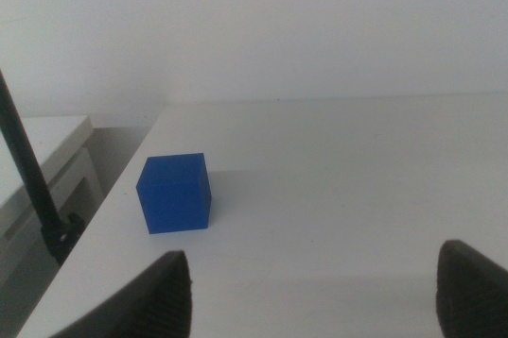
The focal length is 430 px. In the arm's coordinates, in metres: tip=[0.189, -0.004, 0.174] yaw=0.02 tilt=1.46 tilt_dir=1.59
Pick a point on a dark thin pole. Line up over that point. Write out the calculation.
Dark thin pole: at (11, 126)
Where the gripper would land: below the image
Offset right in the image ≈ -0.290 m
Offset up in the image ≈ 0.307 m
Image right, in the arm's axes = (cos(yaw), sin(yaw)) = (cos(0.02), sin(0.02)) = (1.000, 0.020)
Image up, in the arm's axes = (-sin(yaw), cos(yaw)) = (-0.020, 1.000)
Move = offset right × image right + offset up × image up = -0.290 × (1.000, 0.020) + 0.307 × (-0.020, 1.000) = (-0.296, 0.301) m
New position = tip + move = (0.189, -0.004) + (-0.296, 0.301) = (-0.107, 0.297) m
Length of the move = √((-0.296)² + 0.301²) = 0.422 m
Lined up before the move (within 0.02 m)? 0.422 ≥ 0.02, so no
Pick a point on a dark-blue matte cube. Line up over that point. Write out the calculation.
Dark-blue matte cube: at (173, 186)
Where the gripper would land: below the image
Offset right in the image ≈ -0.115 m
Offset up in the image ≈ 0.222 m
Image right, in the arm's axes = (cos(yaw), sin(yaw)) = (cos(0.02), sin(0.02)) = (1.000, 0.020)
Image up, in the arm's axes = (-sin(yaw), cos(yaw)) = (-0.020, 1.000)
Move = offset right × image right + offset up × image up = -0.115 × (1.000, 0.020) + 0.222 × (-0.020, 1.000) = (-0.119, 0.220) m
New position = tip + move = (0.189, -0.004) + (-0.119, 0.220) = (0.070, 0.216) m
Length of the move = √((-0.119)² + 0.220²) = 0.250 m
Lined up before the move (within 0.02 m)? 0.250 ≥ 0.02, so no
